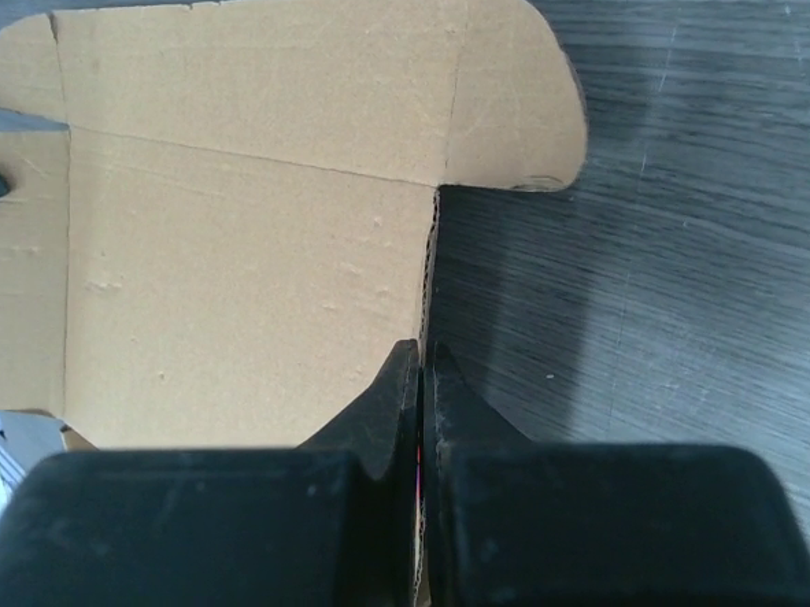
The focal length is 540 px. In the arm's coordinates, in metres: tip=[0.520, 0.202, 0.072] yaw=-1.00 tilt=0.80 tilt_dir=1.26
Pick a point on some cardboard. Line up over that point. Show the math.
Cardboard: pixel (213, 251)
Spot straight below the gripper: (502, 299)
Error right in the picture ≈ -0.130 m
Error up in the picture ≈ 0.007 m
Picture right, in the arm's axes = (cos(yaw), sin(yaw)) = (cos(-1.00), sin(-1.00)) = (0.540, -0.841)
Picture up, in the arm's axes = (-sin(yaw), cos(yaw)) = (0.841, 0.540)
Move = error right × picture right + error up × picture up = -0.130 × (0.540, -0.841) + 0.007 × (0.841, 0.540) = (-0.064, 0.113) m
Target = tip + move = (0.520, 0.202) + (-0.064, 0.113) = (0.456, 0.315) m
Distance to move = √((-0.064)² + 0.113²) = 0.130 m
Lined up before moving (within 0.02 m)? 0.130 ≥ 0.02, so no
